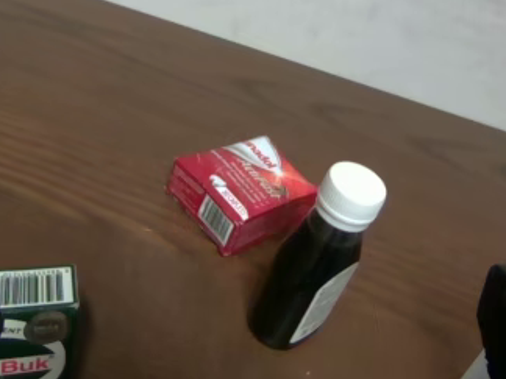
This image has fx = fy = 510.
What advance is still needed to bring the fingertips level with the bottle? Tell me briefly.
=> I'd say 12.6 cm.
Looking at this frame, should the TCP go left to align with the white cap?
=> No.
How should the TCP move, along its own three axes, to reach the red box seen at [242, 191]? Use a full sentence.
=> Shift 1.1 cm to the right, 11.9 cm down and 20.7 cm forward.
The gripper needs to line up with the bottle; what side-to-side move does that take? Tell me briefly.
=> Best guess: 4.5 cm to the right.
